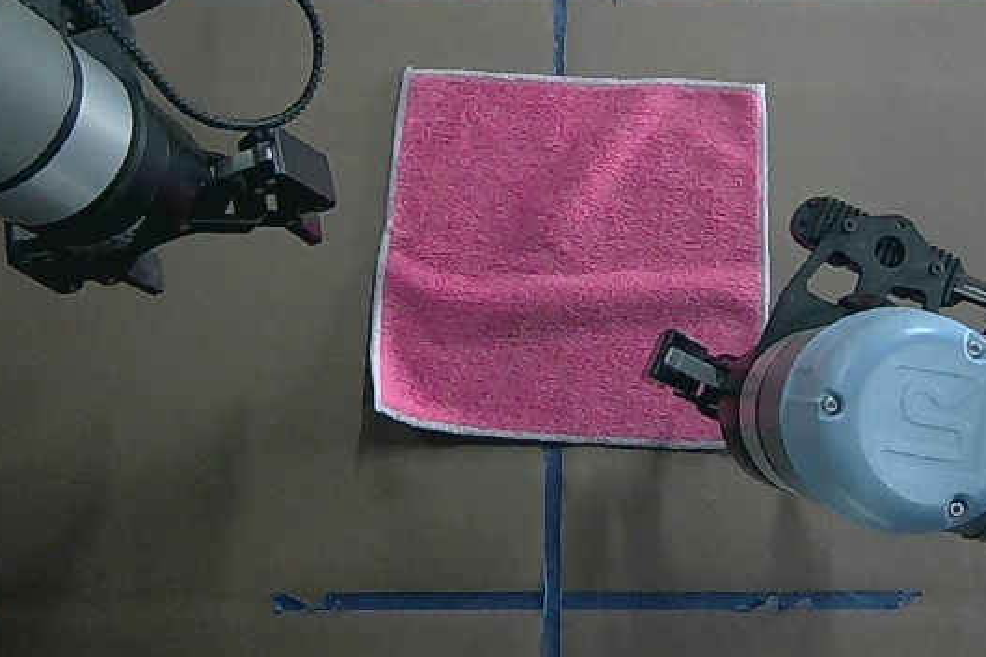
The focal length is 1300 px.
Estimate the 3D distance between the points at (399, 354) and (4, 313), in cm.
25.0
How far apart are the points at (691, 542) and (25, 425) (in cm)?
40.8
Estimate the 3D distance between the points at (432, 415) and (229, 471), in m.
0.126
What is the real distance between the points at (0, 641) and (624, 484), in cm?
36.7
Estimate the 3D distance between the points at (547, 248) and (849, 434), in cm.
40.5
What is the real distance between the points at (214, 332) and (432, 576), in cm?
20.2
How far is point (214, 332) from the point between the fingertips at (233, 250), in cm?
13.1
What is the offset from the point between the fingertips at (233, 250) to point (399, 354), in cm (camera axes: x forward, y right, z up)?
9.8, 7.5, -7.2
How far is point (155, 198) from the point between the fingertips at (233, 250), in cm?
14.9
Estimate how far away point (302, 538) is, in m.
0.766
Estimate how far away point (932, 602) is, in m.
0.759
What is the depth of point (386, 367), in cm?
79.3
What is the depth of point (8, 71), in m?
0.455
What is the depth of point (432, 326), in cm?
81.2
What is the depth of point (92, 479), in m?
0.778
